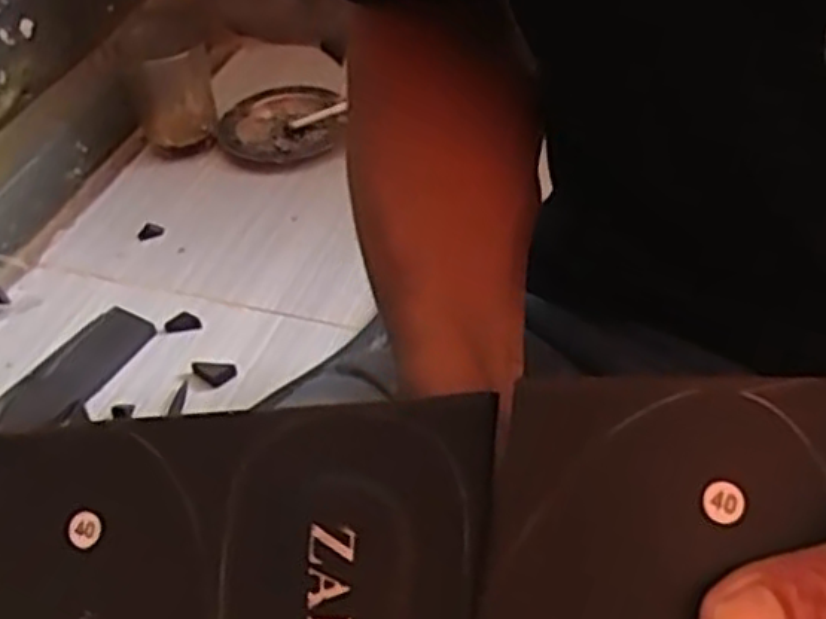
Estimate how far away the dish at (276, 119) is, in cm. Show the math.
Endpoints: (215, 135), (345, 120)
Actual span ≈ 11.5 cm
Span in pixels = √((345 − 215)² + (135 − 120)²) = 131 px
Focal length ≈ 910 px
Depth = focal length × actual span / span in pixels = 910 × 11.5 / 131 = 79.9 cm
